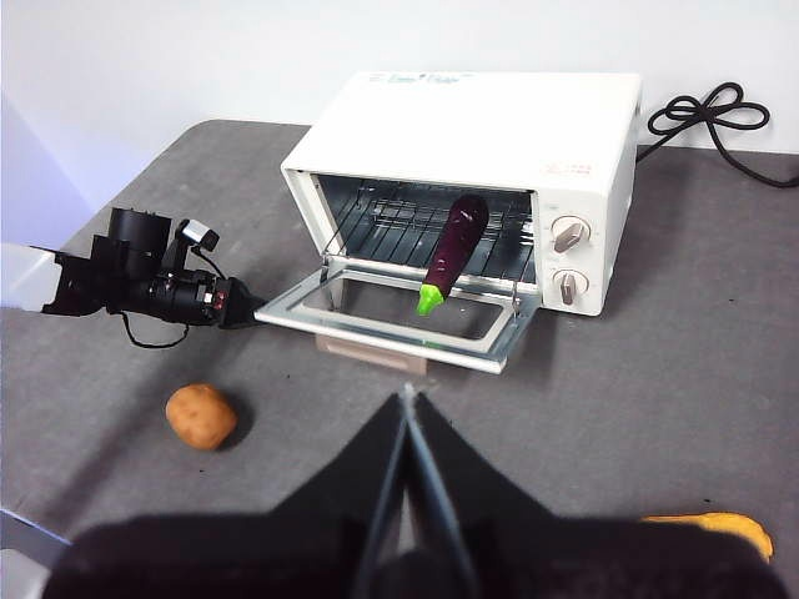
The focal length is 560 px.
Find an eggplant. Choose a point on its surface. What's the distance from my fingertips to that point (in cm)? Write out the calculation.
Where the fingertips would meet: at (409, 406), depth ≈ 13.4 cm
Eggplant: at (452, 250), depth ≈ 60.8 cm
Forward = object depth - fingertip depth = 60.8 - 13.4 = 47.4 cm
Right of the fingertips ≈ 4.6 cm
Down from the fingertips ≈ -7.7 cm
Total distance = √(forward² + right² + down²) = √(47.4² + 4.6² + (-7.7)²) = 48.2 cm
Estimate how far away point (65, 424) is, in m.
0.705
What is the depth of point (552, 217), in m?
0.546
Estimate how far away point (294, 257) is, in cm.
83.0
